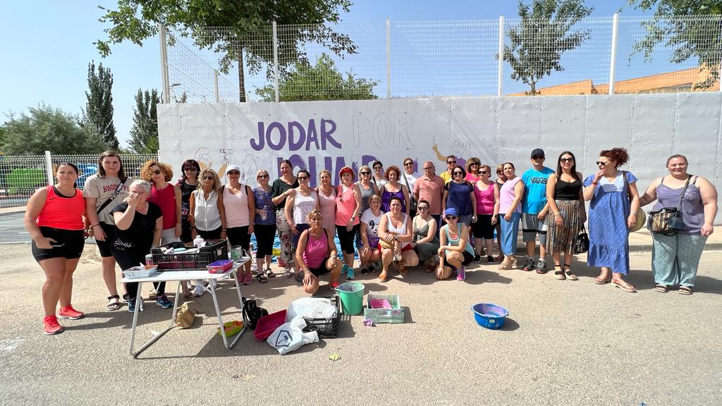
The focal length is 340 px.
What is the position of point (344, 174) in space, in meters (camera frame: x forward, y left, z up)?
(5.21, 0.25, 0.44)

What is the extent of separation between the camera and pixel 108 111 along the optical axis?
103 ft

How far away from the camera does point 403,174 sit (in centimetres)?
683

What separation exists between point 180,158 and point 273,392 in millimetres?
6588

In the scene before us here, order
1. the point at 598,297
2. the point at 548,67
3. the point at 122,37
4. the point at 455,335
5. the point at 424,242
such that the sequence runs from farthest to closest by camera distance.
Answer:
the point at 122,37 → the point at 548,67 → the point at 424,242 → the point at 598,297 → the point at 455,335

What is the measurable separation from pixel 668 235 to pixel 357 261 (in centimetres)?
439

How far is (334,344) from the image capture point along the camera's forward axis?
3191 mm

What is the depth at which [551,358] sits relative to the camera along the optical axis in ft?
9.46

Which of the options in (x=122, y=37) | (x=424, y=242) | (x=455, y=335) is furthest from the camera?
(x=122, y=37)

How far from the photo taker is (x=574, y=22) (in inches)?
278

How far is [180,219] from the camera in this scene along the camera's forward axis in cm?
450

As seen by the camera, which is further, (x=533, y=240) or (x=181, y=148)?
(x=181, y=148)

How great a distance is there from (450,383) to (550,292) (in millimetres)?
2488

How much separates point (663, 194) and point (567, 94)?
4.05 meters

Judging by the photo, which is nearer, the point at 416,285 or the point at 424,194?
the point at 416,285

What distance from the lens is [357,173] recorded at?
7.71 m

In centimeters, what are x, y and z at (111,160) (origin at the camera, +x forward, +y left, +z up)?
(399, 292, 50)

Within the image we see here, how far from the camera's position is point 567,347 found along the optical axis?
3043mm

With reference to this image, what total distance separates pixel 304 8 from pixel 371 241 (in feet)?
23.8

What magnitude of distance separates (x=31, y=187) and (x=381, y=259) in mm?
8970

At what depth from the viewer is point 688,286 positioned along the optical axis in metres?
4.27

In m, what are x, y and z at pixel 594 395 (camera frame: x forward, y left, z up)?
(2.41, -1.65, -1.36)

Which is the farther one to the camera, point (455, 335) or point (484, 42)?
point (484, 42)
